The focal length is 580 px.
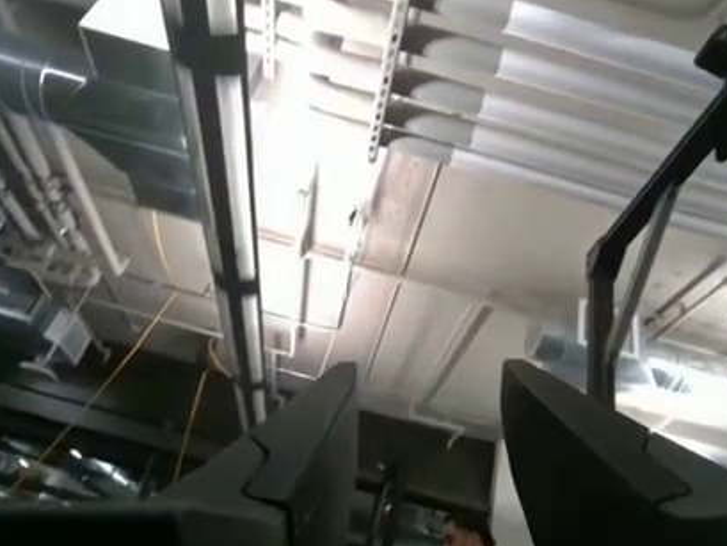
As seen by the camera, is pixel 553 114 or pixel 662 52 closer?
pixel 662 52

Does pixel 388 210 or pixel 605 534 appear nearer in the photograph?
pixel 605 534

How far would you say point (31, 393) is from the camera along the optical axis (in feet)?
15.176

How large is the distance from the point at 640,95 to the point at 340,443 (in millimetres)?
1993

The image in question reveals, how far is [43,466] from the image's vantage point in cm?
446.0

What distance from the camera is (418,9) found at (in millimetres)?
1731

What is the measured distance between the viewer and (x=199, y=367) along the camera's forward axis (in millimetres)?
4904

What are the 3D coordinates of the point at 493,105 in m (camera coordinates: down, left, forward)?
(-0.563, -0.438, 1.931)

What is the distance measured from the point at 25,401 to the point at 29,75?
3.540 meters

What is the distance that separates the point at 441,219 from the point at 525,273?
1.870ft

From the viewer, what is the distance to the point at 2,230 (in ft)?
11.477

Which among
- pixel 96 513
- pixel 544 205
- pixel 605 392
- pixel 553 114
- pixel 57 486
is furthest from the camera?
pixel 57 486

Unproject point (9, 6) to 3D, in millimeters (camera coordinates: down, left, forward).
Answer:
(-973, 1290, 2141)

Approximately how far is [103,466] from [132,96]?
142.59 inches

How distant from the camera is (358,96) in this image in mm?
2064

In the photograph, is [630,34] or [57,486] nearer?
[630,34]

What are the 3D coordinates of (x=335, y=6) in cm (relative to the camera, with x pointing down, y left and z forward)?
(-81.7, 8.6, 177.2)

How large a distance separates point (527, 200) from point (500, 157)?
50.9 cm

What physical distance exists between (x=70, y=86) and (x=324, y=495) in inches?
84.09

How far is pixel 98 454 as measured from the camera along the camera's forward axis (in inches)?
178.91

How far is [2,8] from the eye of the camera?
2.152 m

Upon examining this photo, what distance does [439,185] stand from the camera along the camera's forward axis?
252.2cm

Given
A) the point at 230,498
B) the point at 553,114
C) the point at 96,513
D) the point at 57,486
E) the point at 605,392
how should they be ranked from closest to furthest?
the point at 96,513
the point at 230,498
the point at 605,392
the point at 553,114
the point at 57,486
